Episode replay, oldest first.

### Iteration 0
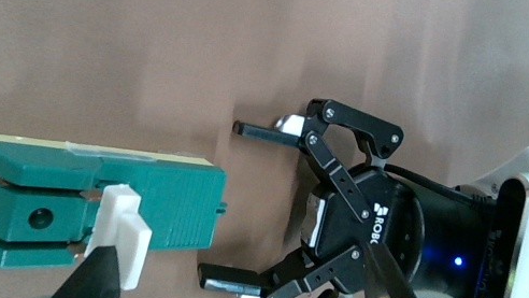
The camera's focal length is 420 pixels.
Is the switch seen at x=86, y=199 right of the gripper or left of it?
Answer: Left
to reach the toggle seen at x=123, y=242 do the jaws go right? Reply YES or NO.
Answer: NO

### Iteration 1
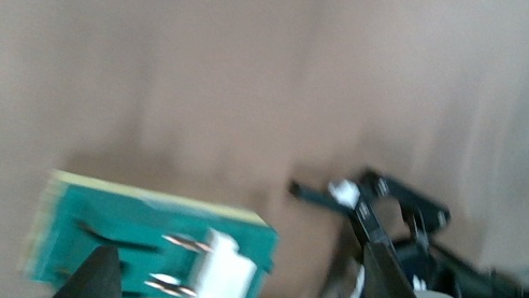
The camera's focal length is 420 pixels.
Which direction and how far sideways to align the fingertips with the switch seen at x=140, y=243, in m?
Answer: Left 0.045 m
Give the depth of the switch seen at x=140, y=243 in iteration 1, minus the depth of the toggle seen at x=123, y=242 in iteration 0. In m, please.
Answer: 0.027 m
